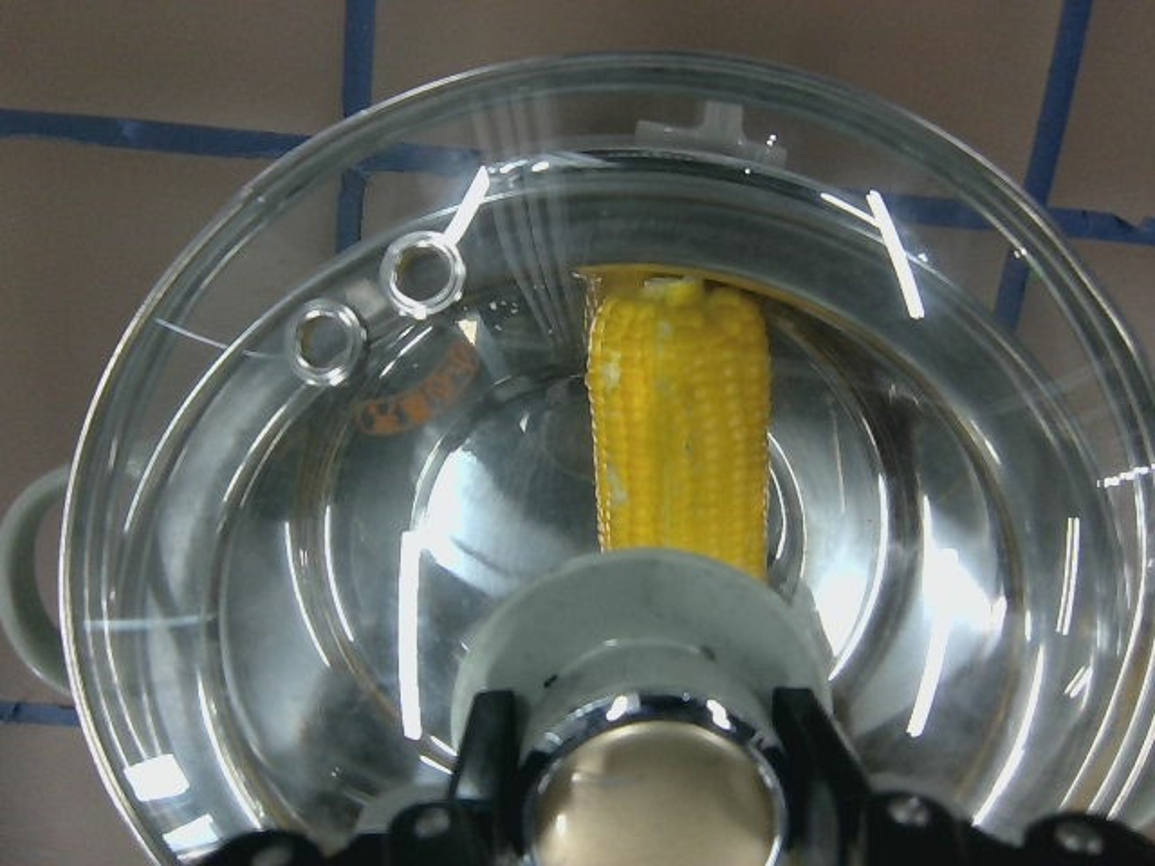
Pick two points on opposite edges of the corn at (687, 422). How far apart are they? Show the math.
Actual span ~ 4.8 cm
Edge pixels: (593, 420), (768, 424)
Span in pixels = sqrt((768 - 593)**2 + (424 - 420)**2) = 175 px
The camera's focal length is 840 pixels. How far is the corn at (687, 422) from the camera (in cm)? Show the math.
Distance = focal length * actual span / span in pixels = 840 * 4.8 / 175 = 23.0 cm
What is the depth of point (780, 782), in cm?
13.4
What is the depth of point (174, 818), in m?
0.19
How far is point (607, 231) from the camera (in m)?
0.19
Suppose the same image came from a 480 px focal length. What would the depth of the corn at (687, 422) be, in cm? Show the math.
Distance = focal length * actual span / span in pixels = 480 * 4.8 / 175 = 13.2 cm
